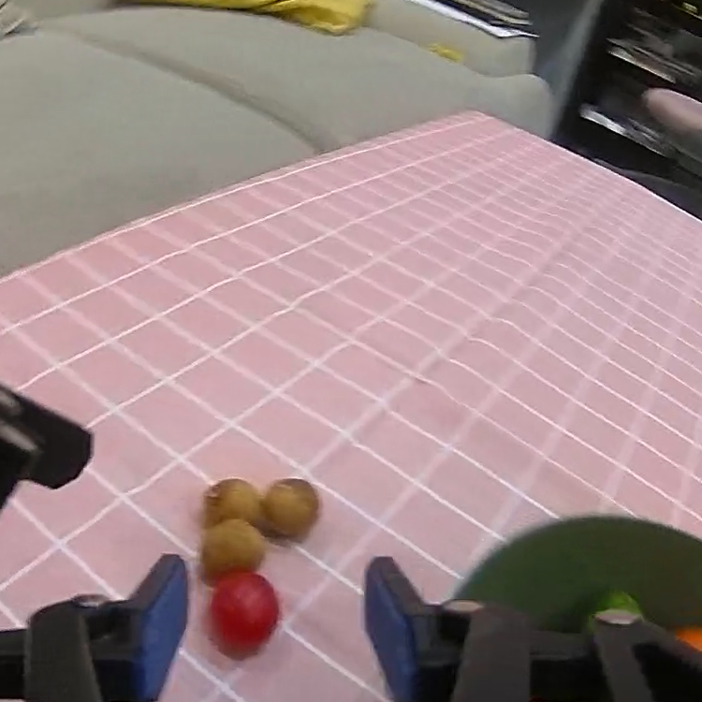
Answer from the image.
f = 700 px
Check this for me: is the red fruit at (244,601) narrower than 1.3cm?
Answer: no
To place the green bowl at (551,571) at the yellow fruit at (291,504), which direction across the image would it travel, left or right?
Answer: left
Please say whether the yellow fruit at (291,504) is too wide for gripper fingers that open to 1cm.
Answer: yes
